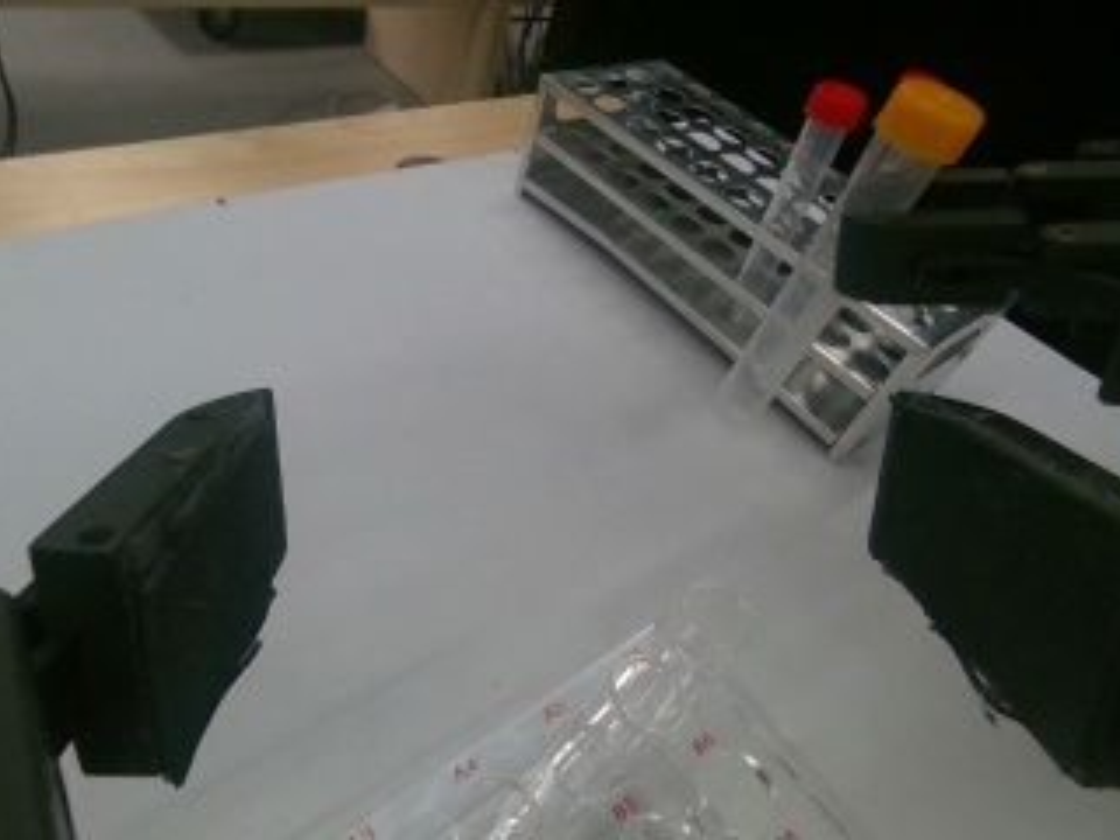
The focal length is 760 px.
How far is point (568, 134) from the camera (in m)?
0.435
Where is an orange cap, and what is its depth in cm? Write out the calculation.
Location: (929, 120)
Opposite edges: (890, 100), (972, 141)
Span in the image = √((972 − 890)² + (141 − 100)²) = 92 px
Real span ≈ 2.1 cm
Depth = focal length × real span ÷ span in the image = 760 × 2.1 ÷ 92 = 17.3 cm
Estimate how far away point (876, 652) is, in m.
0.283
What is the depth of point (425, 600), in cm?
25.9
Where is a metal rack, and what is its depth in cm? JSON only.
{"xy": [673, 141], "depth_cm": 38.9}
